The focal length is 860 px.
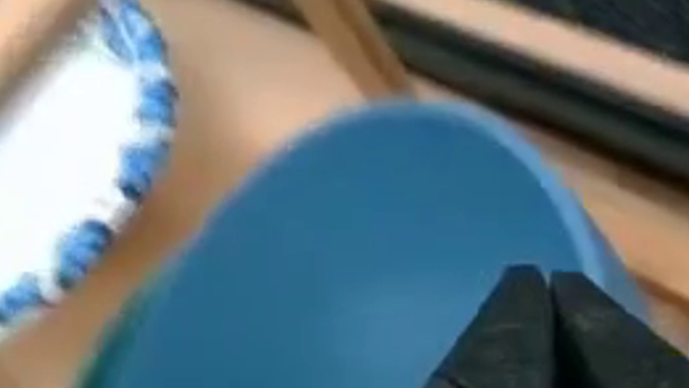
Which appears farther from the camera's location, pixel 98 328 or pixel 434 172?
pixel 98 328

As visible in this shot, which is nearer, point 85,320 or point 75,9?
point 75,9

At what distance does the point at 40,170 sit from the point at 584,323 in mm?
351

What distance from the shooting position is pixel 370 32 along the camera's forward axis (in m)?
0.247

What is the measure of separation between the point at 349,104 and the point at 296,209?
0.157 m

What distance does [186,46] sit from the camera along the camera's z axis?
1.314ft

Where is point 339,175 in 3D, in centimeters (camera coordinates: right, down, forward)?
(0.0, -0.4, 18.9)

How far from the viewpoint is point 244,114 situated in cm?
36.7

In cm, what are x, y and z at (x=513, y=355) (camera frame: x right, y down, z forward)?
(1.6, 1.5, 7.7)

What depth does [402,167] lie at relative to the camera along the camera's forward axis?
180mm

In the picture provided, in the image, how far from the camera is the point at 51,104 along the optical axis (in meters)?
0.407

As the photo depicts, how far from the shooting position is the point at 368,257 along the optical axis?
0.641 feet

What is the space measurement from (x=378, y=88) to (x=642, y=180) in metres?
0.093

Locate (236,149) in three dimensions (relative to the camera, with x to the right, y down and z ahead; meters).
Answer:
(-0.043, -0.019, 0.360)

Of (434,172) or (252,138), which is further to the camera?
(252,138)

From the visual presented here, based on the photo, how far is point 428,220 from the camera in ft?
0.598

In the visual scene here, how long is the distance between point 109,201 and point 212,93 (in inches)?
3.26

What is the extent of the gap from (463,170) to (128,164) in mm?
183

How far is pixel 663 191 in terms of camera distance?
0.271m

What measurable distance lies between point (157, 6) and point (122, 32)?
0.060m

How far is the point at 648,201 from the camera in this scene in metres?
0.272
